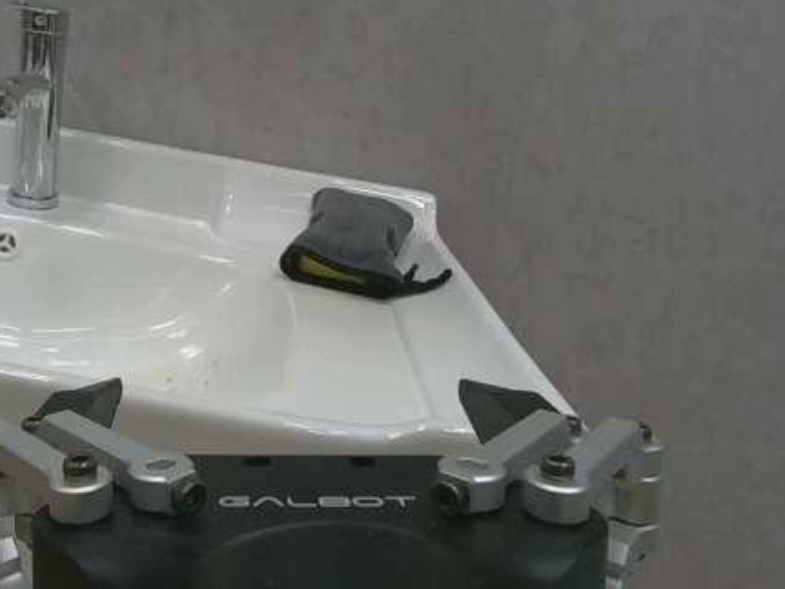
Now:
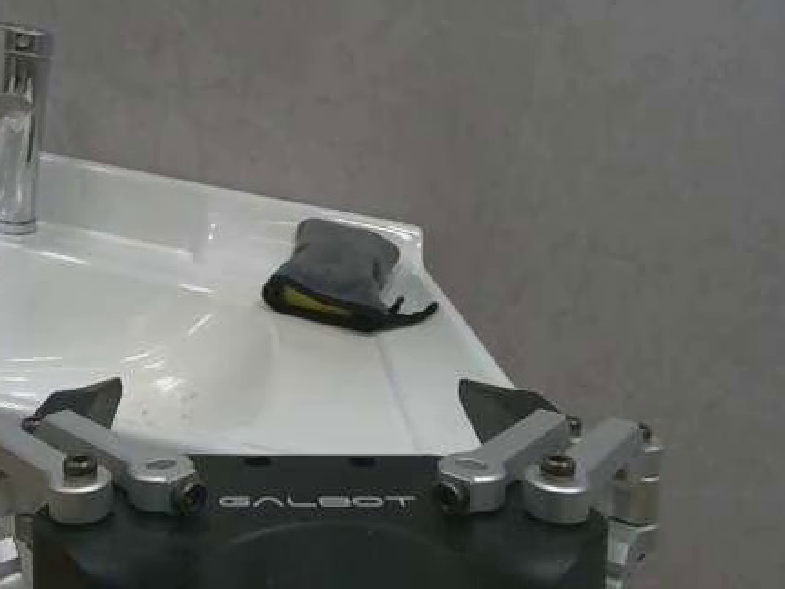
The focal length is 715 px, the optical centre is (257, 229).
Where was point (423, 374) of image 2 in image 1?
[438, 343]
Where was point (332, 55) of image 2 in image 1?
[345, 26]
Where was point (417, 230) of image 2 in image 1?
[431, 197]
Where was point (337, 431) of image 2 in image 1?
[356, 397]
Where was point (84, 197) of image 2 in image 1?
[104, 172]
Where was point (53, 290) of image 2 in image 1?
[77, 264]
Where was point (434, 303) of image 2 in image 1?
[448, 270]
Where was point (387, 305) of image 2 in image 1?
[401, 273]
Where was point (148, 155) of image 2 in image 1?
[165, 129]
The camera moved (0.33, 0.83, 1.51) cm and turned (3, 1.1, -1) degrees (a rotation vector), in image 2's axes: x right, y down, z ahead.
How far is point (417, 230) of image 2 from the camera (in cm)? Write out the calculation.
Same point in image 1: (431, 197)
Lens distortion: small
Corrected for the turn = (431, 197) rotated by (-3, -1.1, 1) degrees = (417, 237)
Shift in y = 237 - 230 = 7 px, too small to triangulate
Estimated depth ≈ 72.5 cm
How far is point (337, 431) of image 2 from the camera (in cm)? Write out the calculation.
Same point in image 1: (356, 397)
Lens distortion: small
Corrected for the turn = (356, 397) rotated by (-3, -1.1, 1) degrees = (340, 438)
Shift in y = 438 - 431 = 7 px, too small to triangulate
Estimated depth ≈ 40.3 cm
